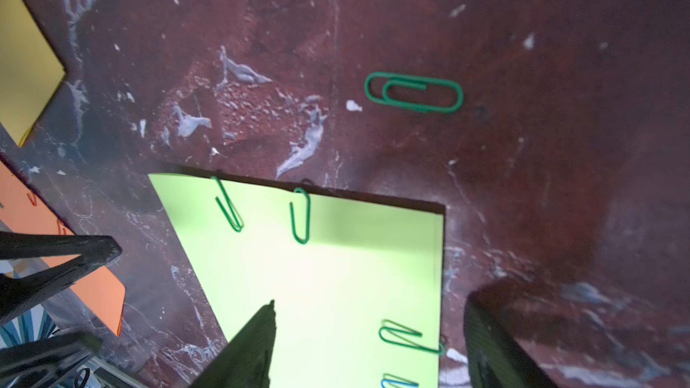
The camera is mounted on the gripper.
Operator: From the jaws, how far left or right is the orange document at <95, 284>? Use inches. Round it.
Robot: 12 in left.
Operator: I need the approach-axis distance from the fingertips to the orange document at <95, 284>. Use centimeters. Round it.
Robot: 14 cm.
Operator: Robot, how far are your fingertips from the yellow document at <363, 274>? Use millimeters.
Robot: 17 mm.
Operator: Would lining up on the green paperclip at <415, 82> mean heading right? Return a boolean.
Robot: True
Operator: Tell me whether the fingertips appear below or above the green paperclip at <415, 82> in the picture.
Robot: Below.
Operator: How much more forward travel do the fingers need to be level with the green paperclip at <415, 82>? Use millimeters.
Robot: 14 mm.
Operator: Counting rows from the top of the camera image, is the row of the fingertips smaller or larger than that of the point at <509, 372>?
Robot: Smaller.
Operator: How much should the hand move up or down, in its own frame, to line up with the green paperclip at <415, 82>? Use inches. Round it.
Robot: 3 in up.
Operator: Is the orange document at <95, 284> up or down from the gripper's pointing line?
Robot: Down.
